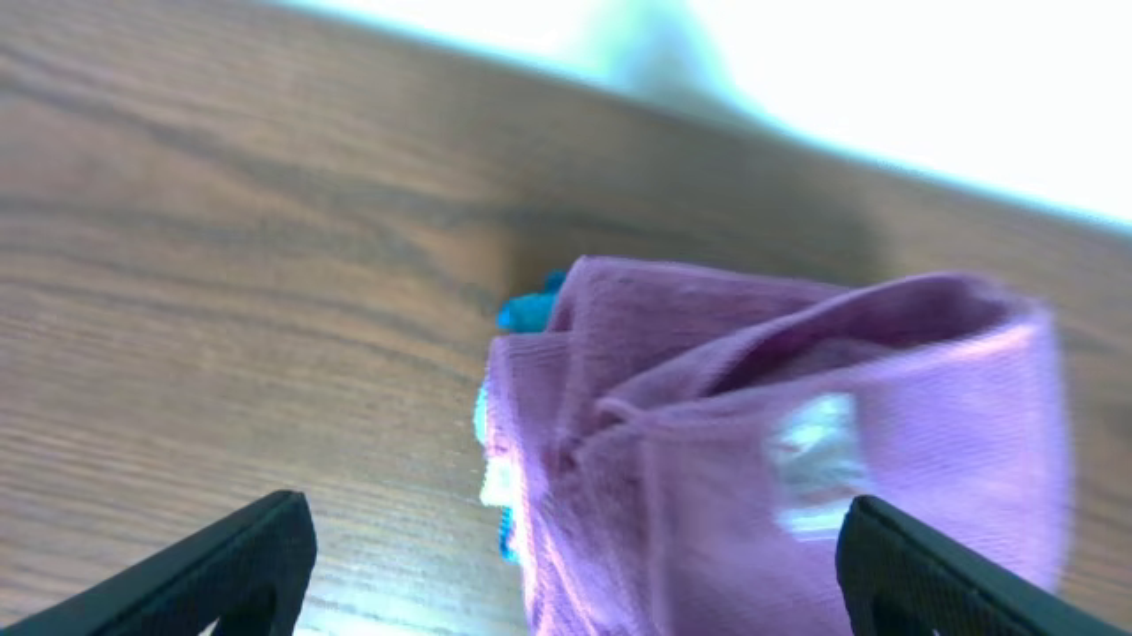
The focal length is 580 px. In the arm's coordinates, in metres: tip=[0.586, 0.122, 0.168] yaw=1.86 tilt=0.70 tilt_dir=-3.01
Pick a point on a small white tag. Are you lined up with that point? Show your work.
Small white tag: at (816, 439)
Where the gripper would land, going straight down: (530, 489)
Offset right in the image ≈ 0.068 m
Offset up in the image ≈ 0.015 m
Image right, in the arm's axes = (cos(yaw), sin(yaw)) = (cos(1.86), sin(1.86)) = (-0.285, 0.958)
Image up, in the arm's axes = (-sin(yaw), cos(yaw)) = (-0.958, -0.285)
Move = offset right × image right + offset up × image up = 0.068 × (-0.285, 0.958) + 0.015 × (-0.958, -0.285) = (-0.034, 0.061) m
Target = tip + move = (0.586, 0.122) + (-0.034, 0.061) = (0.552, 0.183) m
Length of the move = √((-0.034)² + 0.061²) = 0.070 m
Lined up (within 0.02 m)? 0.070 ≥ 0.02, so no
